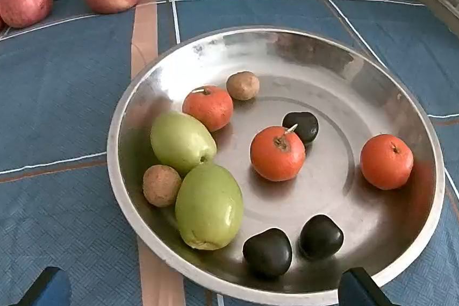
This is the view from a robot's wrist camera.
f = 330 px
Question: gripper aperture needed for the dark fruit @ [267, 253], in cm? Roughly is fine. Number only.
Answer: 3

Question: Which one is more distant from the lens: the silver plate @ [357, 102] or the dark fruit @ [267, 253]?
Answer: silver plate

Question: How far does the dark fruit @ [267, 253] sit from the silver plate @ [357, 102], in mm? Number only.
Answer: 163

